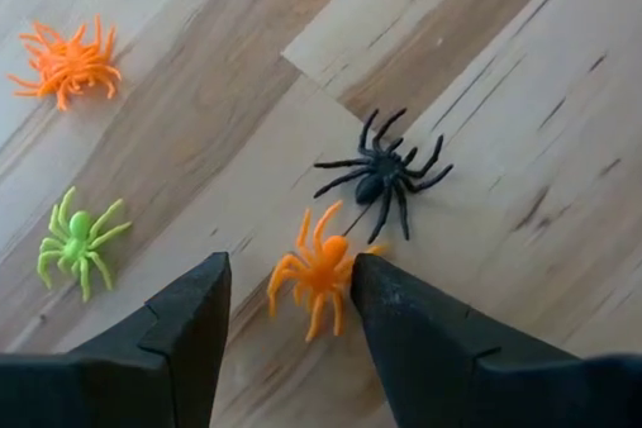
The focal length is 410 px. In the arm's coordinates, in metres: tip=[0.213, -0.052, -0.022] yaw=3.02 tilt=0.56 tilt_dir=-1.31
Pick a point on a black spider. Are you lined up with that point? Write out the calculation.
Black spider: at (390, 175)
Where the gripper would land: (302, 275)
Gap right in the picture ~ 0.024 m
Gap up in the picture ~ 0.025 m
Picture right, in the arm's axes = (cos(yaw), sin(yaw)) = (cos(3.02), sin(3.02)) = (-0.993, 0.121)
Picture up, in the arm's axes = (-sin(yaw), cos(yaw)) = (-0.121, -0.993)
Move = gap right * picture right + gap up * picture up = 0.024 * (-0.993, 0.121) + 0.025 * (-0.121, -0.993) = (-0.027, -0.022) m
New position = tip + move = (0.213, -0.052) + (-0.027, -0.022) = (0.186, -0.074) m
Length of the move = sqrt((-0.027)**2 + (-0.022)**2) = 0.035 m
Lined up (within 0.02 m)? 0.035 >= 0.02, so no
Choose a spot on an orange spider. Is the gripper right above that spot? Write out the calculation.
Orange spider: at (322, 269)
Where the gripper would land: (302, 275)
Gap right in the picture ~ 0.006 m
Gap up in the picture ~ 0.001 m
Picture right, in the arm's axes = (cos(yaw), sin(yaw)) = (cos(3.02), sin(3.02)) = (-0.993, 0.121)
Picture up, in the arm's axes = (-sin(yaw), cos(yaw)) = (-0.121, -0.993)
Move = gap right * picture right + gap up * picture up = 0.006 * (-0.993, 0.121) + 0.001 * (-0.121, -0.993) = (-0.006, 0.000) m
New position = tip + move = (0.213, -0.052) + (-0.006, 0.000) = (0.207, -0.052) m
Length of the move = sqrt((-0.006)**2 + 0.000**2) = 0.006 m
Lined up (within 0.02 m)? 0.006 < 0.02, so yes
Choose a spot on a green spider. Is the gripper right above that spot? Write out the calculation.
Green spider: at (72, 248)
Where the gripper would land: (302, 275)
Gap right in the picture ~ -0.072 m
Gap up in the picture ~ 0.008 m
Picture right, in the arm's axes = (cos(yaw), sin(yaw)) = (cos(3.02), sin(3.02)) = (-0.993, 0.121)
Picture up, in the arm's axes = (-sin(yaw), cos(yaw)) = (-0.121, -0.993)
Move = gap right * picture right + gap up * picture up = -0.072 * (-0.993, 0.121) + 0.008 * (-0.121, -0.993) = (0.071, -0.017) m
New position = tip + move = (0.213, -0.052) + (0.071, -0.017) = (0.284, -0.069) m
Length of the move = sqrt(0.071**2 + (-0.017)**2) = 0.073 m
Lined up (within 0.02 m)? 0.073 >= 0.02, so no
